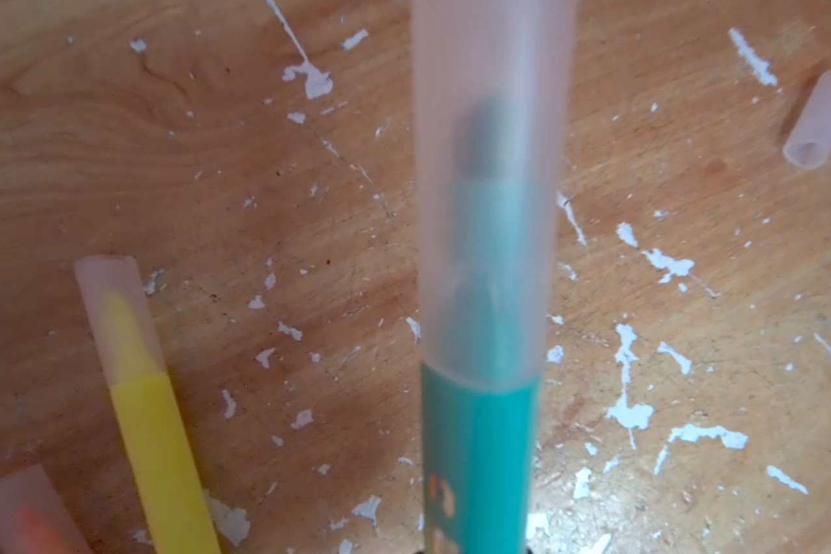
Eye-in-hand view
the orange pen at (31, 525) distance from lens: 12.2 centimeters
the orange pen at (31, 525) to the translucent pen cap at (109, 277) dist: 6.8 centimeters
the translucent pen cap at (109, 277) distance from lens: 12.9 centimeters
